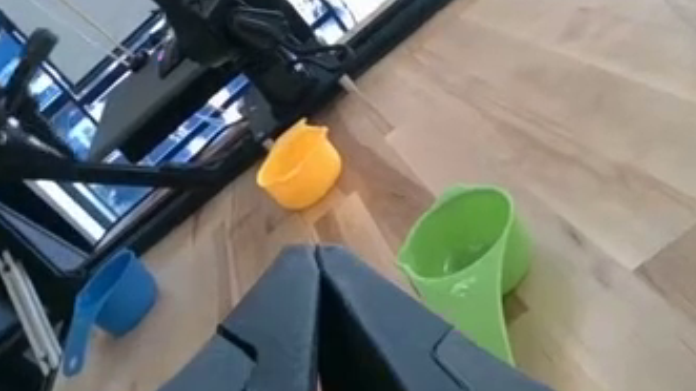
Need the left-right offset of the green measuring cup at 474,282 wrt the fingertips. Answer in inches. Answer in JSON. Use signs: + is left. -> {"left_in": -3.6}
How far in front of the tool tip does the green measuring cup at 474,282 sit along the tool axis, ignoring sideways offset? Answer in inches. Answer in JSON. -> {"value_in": 7.3}
